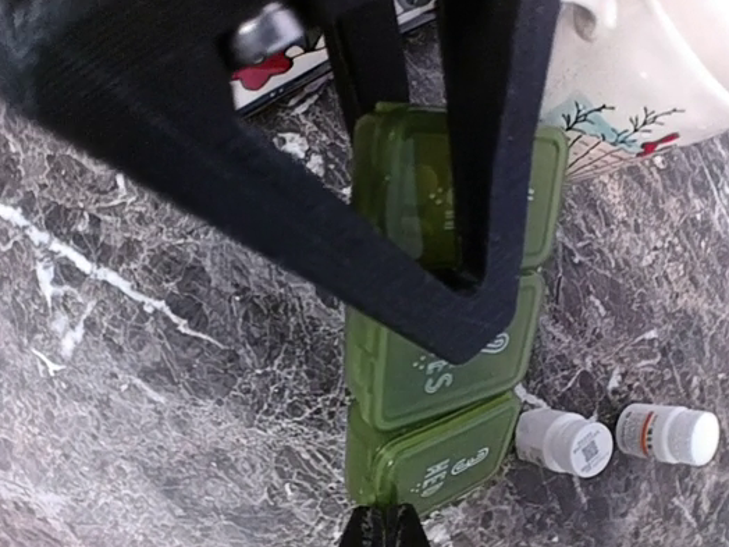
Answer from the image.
pixel [589, 106]-to-pixel [715, 468] depth gap = 4.3 inches
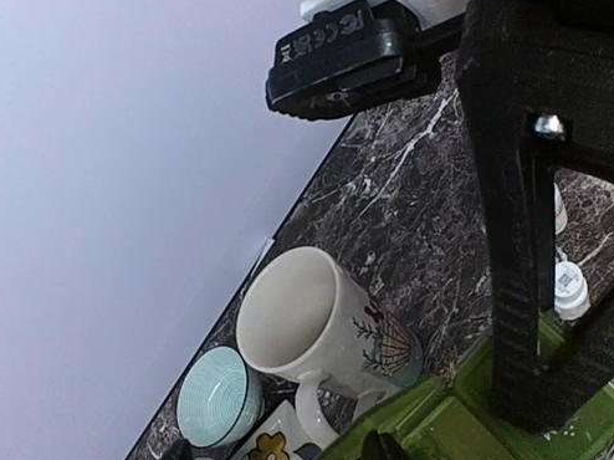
pixel [485, 1]-to-pixel [131, 197] depth gap = 16.7 inches
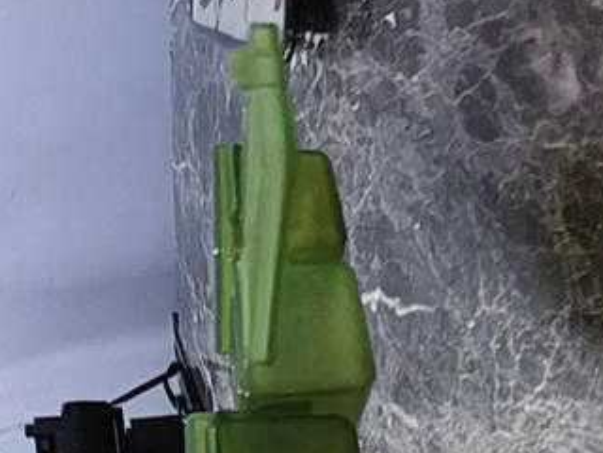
pixel [504, 25]-to-pixel [349, 185] depth gap = 3.4 inches
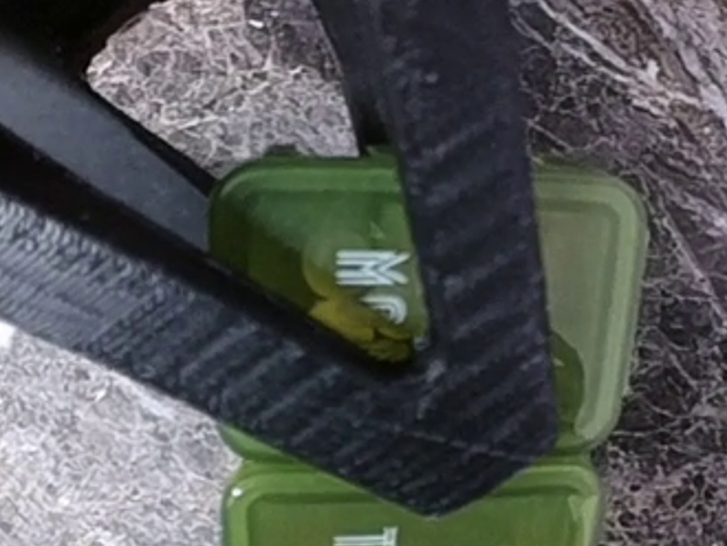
pixel [622, 335]-to-pixel [239, 135] depth gap = 4.2 inches
